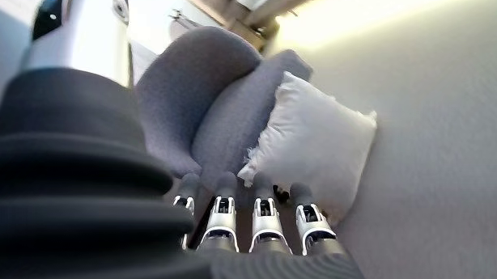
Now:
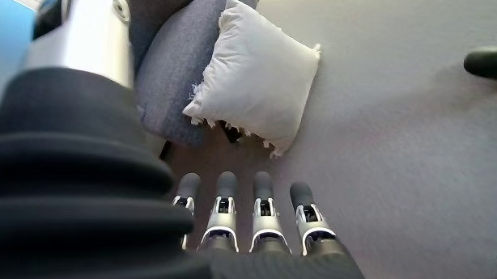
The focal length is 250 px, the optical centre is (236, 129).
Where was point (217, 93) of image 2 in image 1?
[271, 159]
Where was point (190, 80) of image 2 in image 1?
[246, 145]
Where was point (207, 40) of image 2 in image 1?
[264, 109]
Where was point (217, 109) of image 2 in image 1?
[270, 174]
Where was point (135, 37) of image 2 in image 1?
[199, 100]
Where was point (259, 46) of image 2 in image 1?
[313, 117]
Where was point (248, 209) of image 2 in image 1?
out of view
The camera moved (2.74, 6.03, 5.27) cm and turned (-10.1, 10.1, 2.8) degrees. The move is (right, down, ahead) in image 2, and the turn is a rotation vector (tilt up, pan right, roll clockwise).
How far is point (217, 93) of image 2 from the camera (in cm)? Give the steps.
In image 1: (271, 159)
Lens distortion: small
Without the rotation = (271, 159) rotated by (10.1, -10.1, -2.8) degrees = (227, 114)
Parallax in y = 114 - 93 = 21 px
Pixels from centre = 114 - 129 = -15 px
Depth = (focal length × move down - pixels from centre × move ahead) / parallax = (250 × 6.03 - (-15) × 5.27) / 21 = (1507.5 - (-79.05)) / 21 = 1586.55 / 21 = 75.5 cm
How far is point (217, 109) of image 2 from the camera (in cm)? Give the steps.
In image 1: (270, 174)
Lens distortion: small
Without the rotation = (270, 174) rotated by (10.1, -10.1, -2.8) degrees = (226, 129)
Parallax in y = 129 - 109 = 20 px
Pixels from centre = 129 - 129 = 0 px
Depth = (focal length × move down - pixels from centre × move ahead) / parallax = (250 × 6.03 - 0 × 5.27) / 20 = (1507.5 - 0) / 20 = 1507.5 / 20 = 75.4 cm
